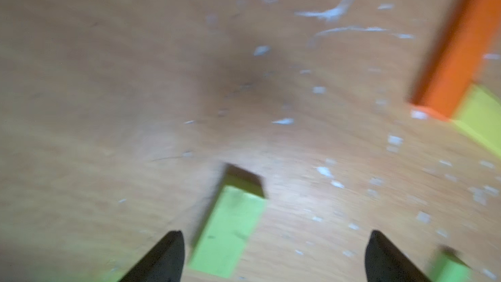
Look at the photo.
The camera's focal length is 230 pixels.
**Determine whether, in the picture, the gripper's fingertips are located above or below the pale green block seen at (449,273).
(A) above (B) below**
A

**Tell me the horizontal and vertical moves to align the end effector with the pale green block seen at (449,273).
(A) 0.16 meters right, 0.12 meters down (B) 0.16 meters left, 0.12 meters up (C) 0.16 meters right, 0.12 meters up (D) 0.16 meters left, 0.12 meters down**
A

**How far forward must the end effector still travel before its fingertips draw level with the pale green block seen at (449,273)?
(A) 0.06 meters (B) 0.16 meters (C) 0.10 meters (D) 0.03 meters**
A

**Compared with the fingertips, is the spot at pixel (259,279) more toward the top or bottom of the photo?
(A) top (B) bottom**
B

